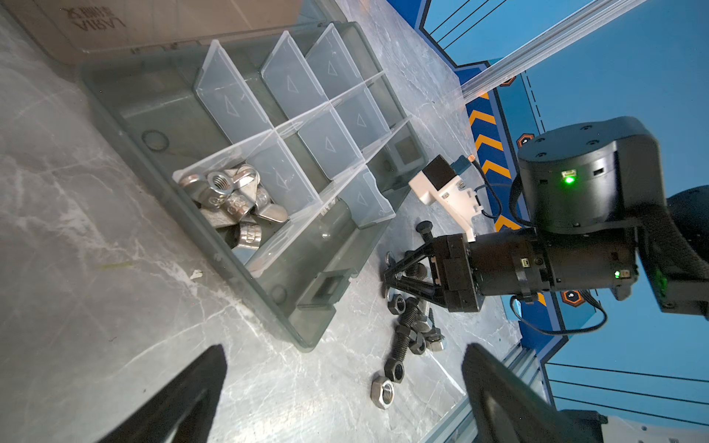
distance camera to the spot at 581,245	19 centimeters
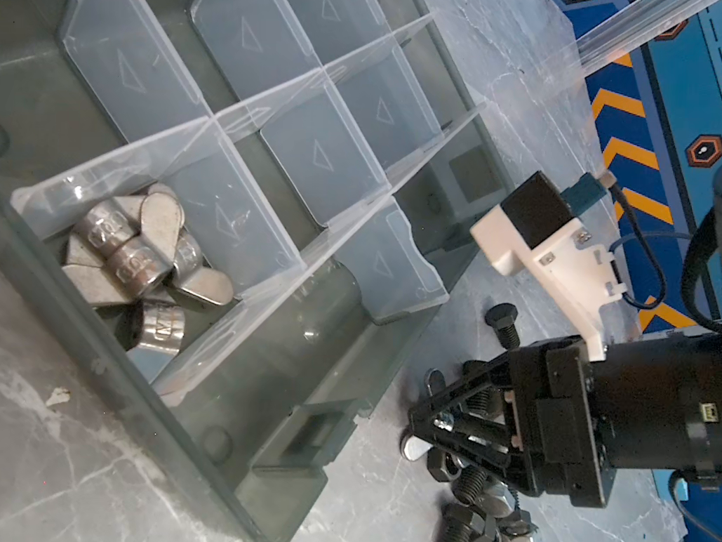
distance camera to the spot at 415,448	28 centimeters
